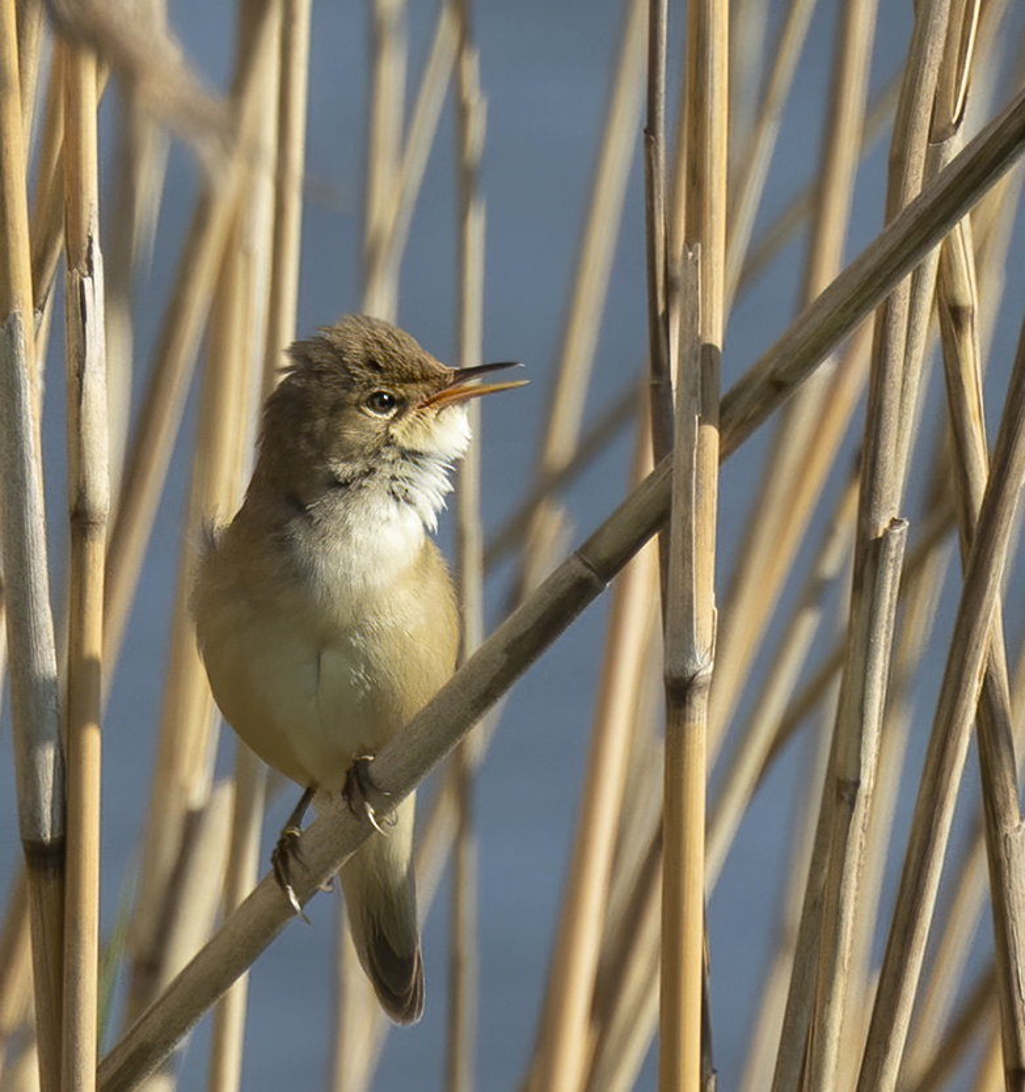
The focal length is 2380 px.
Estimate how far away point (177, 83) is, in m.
0.234
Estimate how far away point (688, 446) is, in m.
0.304
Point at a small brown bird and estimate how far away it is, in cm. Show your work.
Location: (341, 599)
Endpoints: (351, 316), (388, 1014)
Span in pixels = sqrt((388 - 351)**2 + (1014 - 316)**2) = 699 px
Real span ~ 11.8 cm
Depth = focal length * real span / span in pixels = 2380 * 11.8 / 699 = 40.2 cm
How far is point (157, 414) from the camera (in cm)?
39.1
